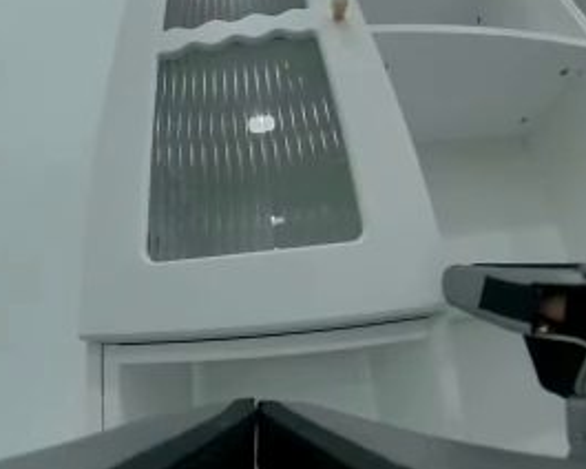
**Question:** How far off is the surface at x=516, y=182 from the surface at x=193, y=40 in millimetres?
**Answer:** 599

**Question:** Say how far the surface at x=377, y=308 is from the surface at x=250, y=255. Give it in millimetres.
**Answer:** 103

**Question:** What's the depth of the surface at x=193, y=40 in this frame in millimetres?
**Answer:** 339

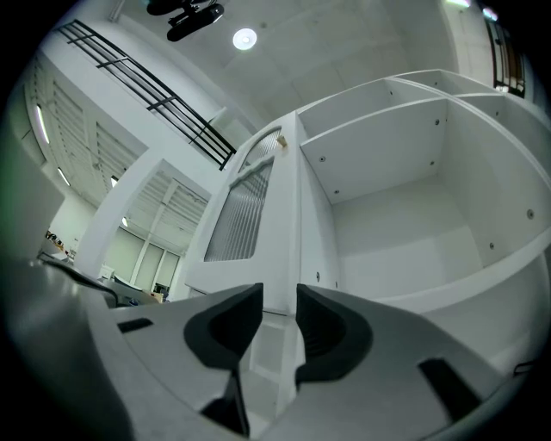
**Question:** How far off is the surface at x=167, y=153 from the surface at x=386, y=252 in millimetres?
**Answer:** 2063

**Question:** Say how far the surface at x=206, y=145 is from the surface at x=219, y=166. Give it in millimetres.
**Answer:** 487

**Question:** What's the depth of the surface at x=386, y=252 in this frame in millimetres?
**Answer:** 274

